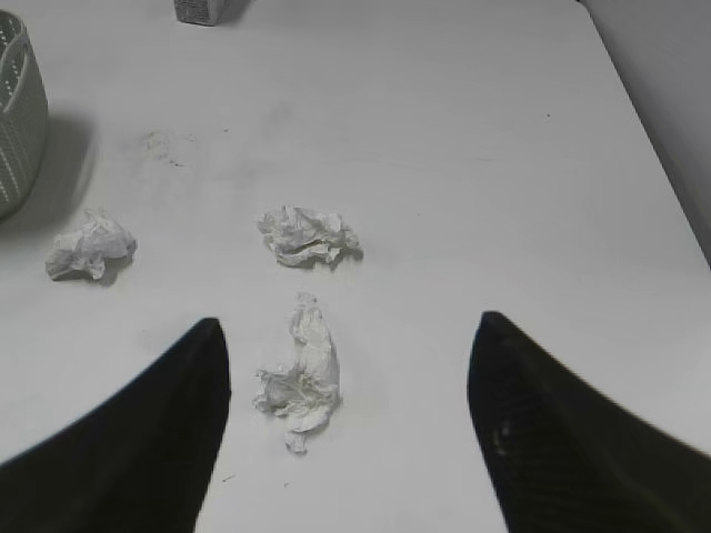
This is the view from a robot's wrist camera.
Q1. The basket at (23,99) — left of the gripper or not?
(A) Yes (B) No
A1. (A)

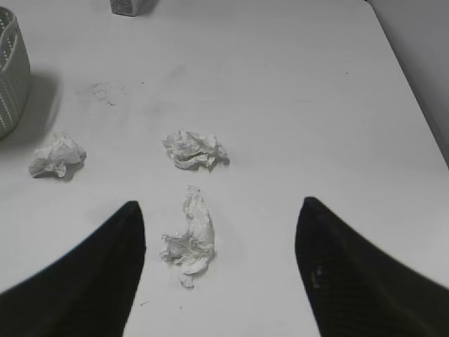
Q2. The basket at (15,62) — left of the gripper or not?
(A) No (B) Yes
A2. (B)

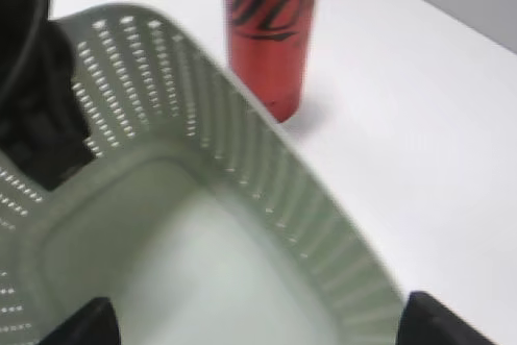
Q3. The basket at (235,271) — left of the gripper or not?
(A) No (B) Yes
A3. (B)

